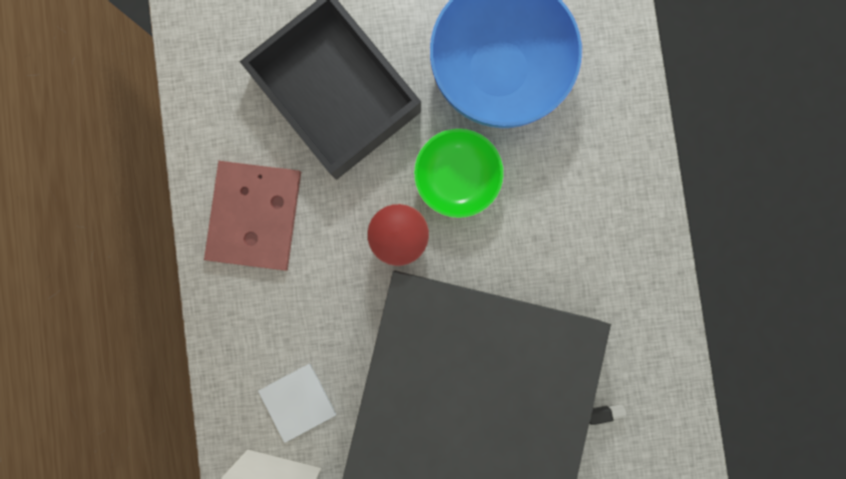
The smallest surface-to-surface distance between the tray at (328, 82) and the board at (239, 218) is 2.5 cm.
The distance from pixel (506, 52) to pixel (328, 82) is 20.6 cm.
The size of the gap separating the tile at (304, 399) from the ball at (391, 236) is 14.4 cm.
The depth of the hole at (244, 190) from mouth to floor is 0.6 cm.
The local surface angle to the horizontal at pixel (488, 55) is 0°.
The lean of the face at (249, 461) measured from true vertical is 0°.
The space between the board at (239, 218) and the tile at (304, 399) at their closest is 10.7 cm.
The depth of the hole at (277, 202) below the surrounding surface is 0.7 cm.
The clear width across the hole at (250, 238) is 1.6 cm.
